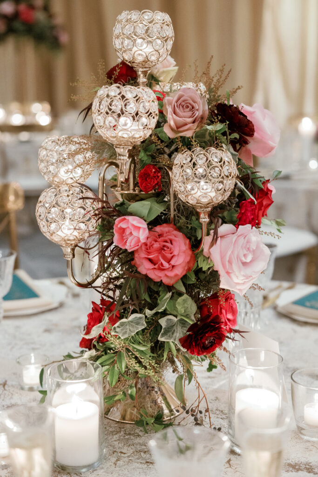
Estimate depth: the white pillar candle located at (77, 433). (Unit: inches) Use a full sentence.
The distance from the camera to the white pillar candle located at (77, 433) is 46.6in.
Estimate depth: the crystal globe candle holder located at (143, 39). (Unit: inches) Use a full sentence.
The distance from the camera to the crystal globe candle holder located at (143, 39) is 49.2in.
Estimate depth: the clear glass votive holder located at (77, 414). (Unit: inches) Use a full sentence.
The distance from the camera to the clear glass votive holder located at (77, 414) is 47.1in.
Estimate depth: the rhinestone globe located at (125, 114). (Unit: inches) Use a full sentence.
The distance from the camera to the rhinestone globe located at (125, 114) is 48.2in.
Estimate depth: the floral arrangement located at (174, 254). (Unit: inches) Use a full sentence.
The distance from the camera to the floral arrangement located at (174, 254) is 47.6in.
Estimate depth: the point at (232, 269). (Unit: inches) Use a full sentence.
The distance from the camera to the point at (232, 269) is 47.2in.
